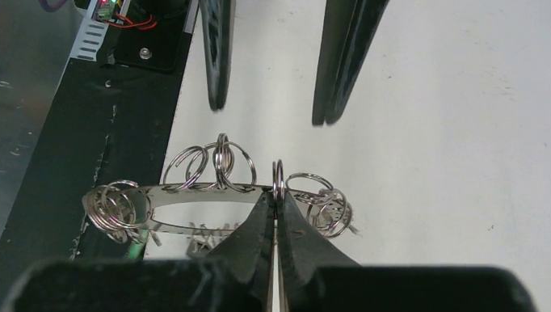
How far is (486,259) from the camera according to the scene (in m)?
0.416

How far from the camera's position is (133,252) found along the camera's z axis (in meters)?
0.338

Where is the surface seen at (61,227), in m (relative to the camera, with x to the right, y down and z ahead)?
(-0.206, 0.069, 0.335)

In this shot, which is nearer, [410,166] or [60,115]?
[60,115]

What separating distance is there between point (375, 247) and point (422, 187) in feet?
0.345

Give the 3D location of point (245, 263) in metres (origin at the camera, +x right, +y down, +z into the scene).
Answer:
(-0.007, 0.024, 0.077)

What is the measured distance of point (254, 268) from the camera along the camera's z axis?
7.3cm

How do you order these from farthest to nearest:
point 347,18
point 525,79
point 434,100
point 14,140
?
point 525,79, point 434,100, point 14,140, point 347,18

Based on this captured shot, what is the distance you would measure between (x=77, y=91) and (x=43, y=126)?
51mm

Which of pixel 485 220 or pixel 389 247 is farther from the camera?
pixel 485 220

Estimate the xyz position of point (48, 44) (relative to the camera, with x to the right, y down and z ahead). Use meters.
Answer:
(-0.260, -0.127, 0.400)

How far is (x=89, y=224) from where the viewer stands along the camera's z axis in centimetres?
34.2

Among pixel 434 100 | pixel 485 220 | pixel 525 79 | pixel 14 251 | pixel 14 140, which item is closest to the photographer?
pixel 14 251

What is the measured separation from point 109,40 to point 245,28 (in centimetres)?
16.8

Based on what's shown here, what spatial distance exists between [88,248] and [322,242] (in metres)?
0.316

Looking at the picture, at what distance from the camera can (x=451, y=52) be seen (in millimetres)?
535

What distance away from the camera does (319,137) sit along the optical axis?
1.413ft

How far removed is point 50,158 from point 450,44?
565 millimetres

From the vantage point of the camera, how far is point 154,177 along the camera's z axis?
371 millimetres

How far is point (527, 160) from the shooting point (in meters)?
0.489

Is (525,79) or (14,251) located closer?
(14,251)

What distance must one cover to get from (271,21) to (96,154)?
0.283m

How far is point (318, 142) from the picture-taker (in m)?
0.427
